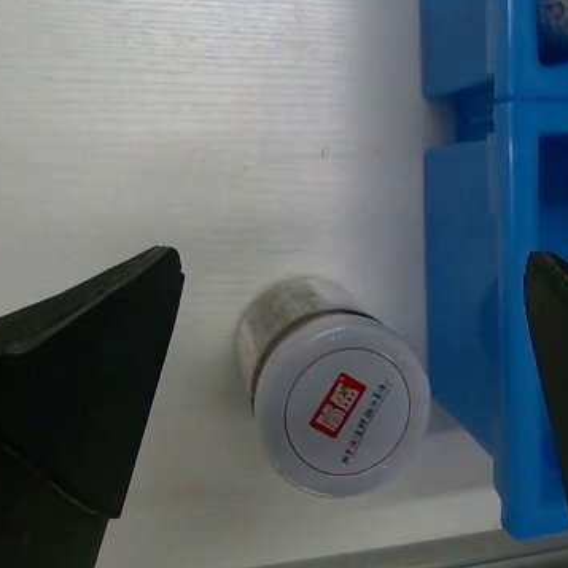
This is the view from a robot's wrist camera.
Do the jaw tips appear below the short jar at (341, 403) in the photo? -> No.
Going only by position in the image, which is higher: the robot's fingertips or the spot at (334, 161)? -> In the image, the spot at (334, 161) appears higher than the robot's fingertips.
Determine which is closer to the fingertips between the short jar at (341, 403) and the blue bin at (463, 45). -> Go with the short jar.
